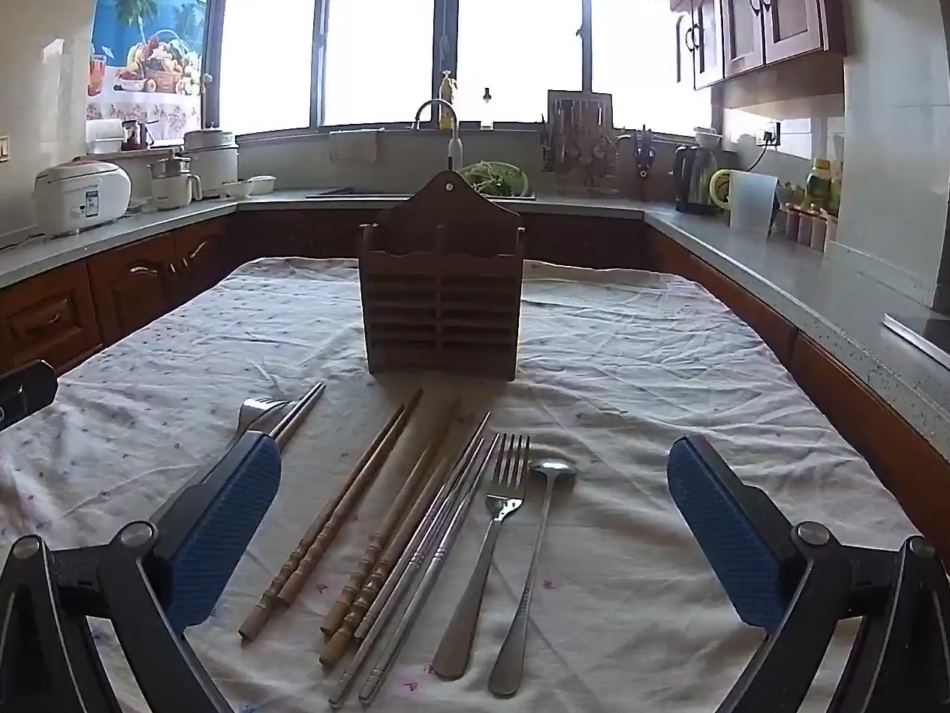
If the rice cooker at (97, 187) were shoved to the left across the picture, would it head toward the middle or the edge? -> The edge.
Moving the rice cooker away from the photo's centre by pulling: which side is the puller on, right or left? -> Left.
